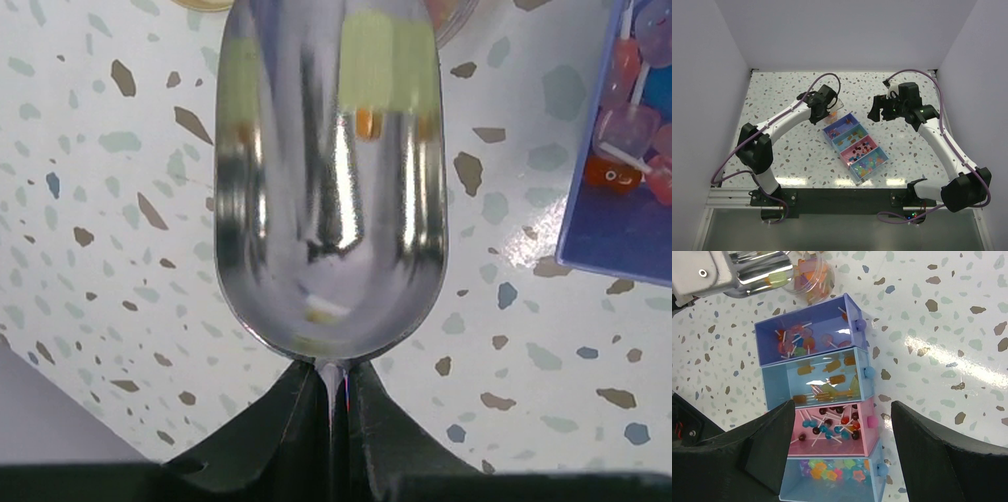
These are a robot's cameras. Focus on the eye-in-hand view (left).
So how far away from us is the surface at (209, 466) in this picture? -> 6.9 centimeters.
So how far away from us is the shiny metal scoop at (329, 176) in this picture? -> 11.9 centimeters.
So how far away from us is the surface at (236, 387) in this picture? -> 37.9 centimeters.
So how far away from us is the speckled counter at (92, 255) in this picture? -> 37.1 centimeters.
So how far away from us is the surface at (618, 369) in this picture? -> 24.2 centimeters.
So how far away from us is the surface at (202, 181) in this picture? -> 29.3 centimeters.
